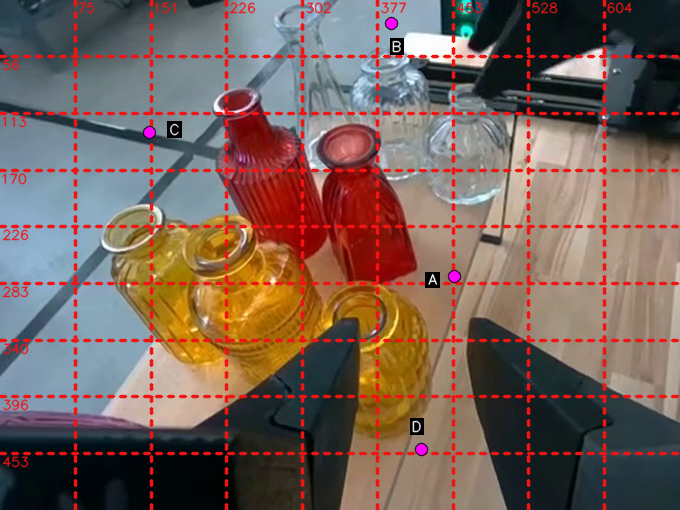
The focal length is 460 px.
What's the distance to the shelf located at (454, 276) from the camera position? 12.7 inches
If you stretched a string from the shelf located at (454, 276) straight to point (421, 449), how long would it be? 6.7 inches
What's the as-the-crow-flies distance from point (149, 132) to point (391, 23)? 63.3 inches
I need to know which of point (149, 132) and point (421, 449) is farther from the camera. point (149, 132)
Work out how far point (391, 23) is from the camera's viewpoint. 113.7 inches
